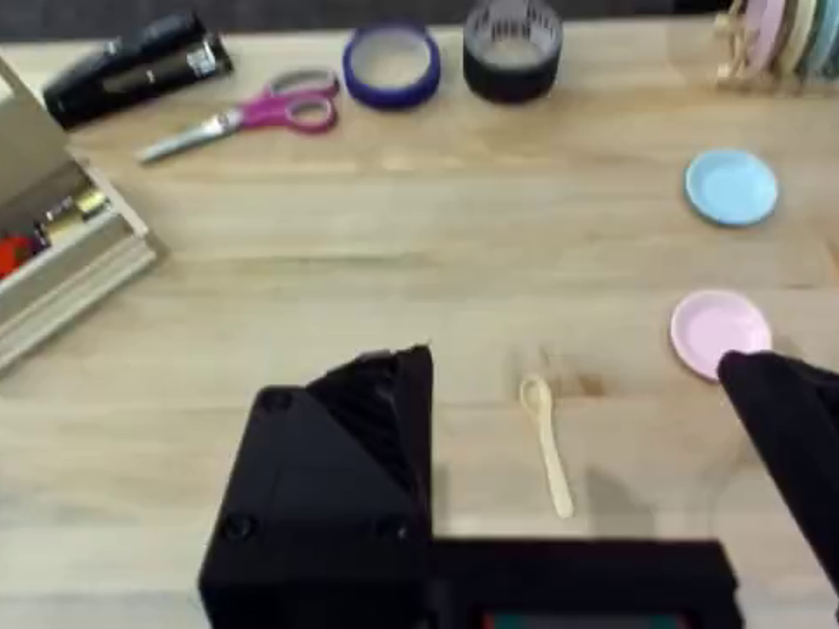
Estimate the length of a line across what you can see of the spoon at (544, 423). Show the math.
True size: about 10.9 cm
Edge pixels: (529, 375), (573, 512)
Size in pixels = sqrt((573 - 529)^2 + (512 - 375)^2) = 144 px
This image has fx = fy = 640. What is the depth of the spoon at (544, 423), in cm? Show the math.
Depth = focal length * true size / size in pixels = 640 * 10.9 / 144 = 48.4 cm
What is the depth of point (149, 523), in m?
0.483
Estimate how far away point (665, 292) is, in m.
0.540
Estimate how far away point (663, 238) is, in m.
0.560
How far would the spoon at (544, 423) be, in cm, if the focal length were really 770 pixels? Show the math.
Depth = focal length * true size / size in pixels = 770 * 10.9 / 144 = 58.3 cm
